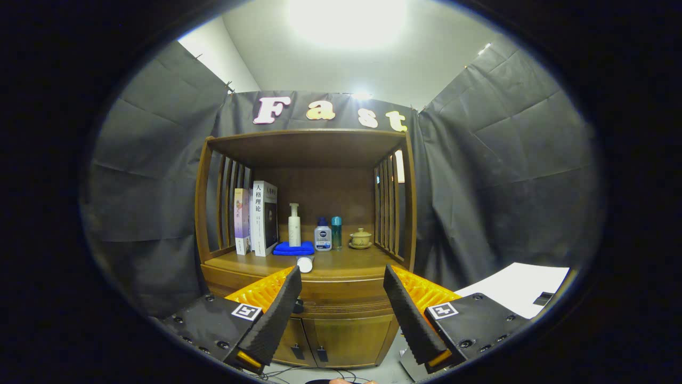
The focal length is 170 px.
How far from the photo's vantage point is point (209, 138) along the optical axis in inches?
14.07

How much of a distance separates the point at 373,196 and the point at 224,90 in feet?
5.450

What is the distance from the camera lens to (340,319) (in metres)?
0.312

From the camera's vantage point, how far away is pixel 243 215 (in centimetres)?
46.7

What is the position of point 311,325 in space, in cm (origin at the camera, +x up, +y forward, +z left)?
(-34.6, 30.4, 7.9)

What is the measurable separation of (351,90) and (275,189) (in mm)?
1596

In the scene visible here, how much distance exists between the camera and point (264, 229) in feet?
1.569

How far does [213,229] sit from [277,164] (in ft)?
2.029

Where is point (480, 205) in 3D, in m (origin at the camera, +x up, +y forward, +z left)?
(-0.036, 0.733, -0.725)

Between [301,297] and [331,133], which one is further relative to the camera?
[331,133]

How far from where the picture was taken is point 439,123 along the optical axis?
1.085 m

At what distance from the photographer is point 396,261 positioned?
0.436 meters

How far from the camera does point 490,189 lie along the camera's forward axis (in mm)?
668

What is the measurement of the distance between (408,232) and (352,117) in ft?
4.154

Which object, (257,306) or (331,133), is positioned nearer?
(257,306)

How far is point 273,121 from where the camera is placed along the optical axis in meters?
1.173

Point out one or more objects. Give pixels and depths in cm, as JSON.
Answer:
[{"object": "white tube", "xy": [305, 264], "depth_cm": 36.7}, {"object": "table", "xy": [351, 265], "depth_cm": 42.7}]

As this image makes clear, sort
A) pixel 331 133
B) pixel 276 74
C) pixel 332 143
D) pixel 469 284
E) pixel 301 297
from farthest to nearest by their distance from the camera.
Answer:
pixel 276 74 → pixel 469 284 → pixel 332 143 → pixel 331 133 → pixel 301 297
